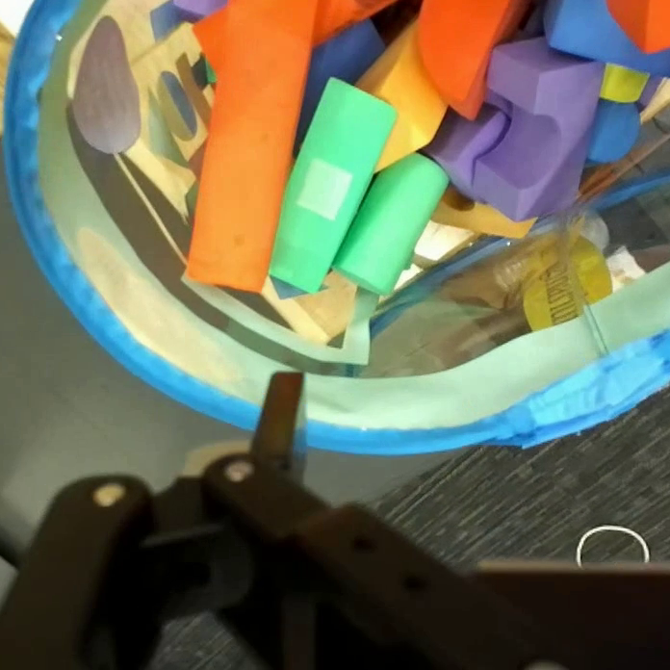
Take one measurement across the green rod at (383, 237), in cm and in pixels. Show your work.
True span ≈ 7.7 cm
Edges: (359, 286), (425, 157)
Apparent span = √((425 - 359)² + (286 - 157)²) = 145 px
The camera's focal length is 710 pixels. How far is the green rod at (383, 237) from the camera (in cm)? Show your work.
Depth = focal length · true span / apparent span = 710 · 7.7 / 145 = 37.7 cm
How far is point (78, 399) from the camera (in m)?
2.10
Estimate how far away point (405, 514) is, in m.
2.14
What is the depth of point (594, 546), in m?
2.08
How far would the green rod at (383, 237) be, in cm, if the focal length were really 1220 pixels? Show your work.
Depth = focal length · true span / apparent span = 1220 · 7.7 / 145 = 64.8 cm
